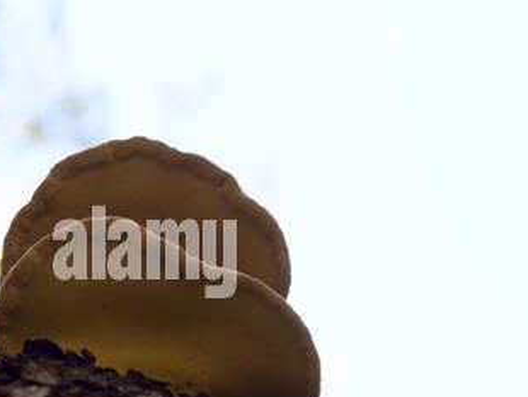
Q1. Where along the depth axis is the large fungus cap at (167, 327), counting from the camera?
A1. about 55.2 cm

Q2. If I drew a straight line from the surface at (206, 287) to the large fungus cap at (167, 327), how long would it be?
A2. about 2.8 cm

Q3. Which is at less depth: the surface at (92, 178) or the surface at (206, 287)?
A3. the surface at (206, 287)

Q4. What's the range from the camera to the surface at (87, 287)?
A4. about 55.3 cm

Q5. Calculate the distance from the surface at (92, 178) to the surface at (87, 287).
A5. about 11.3 cm

Q6. In this picture, how far from the camera is the surface at (70, 285)?
A6. about 55.5 cm

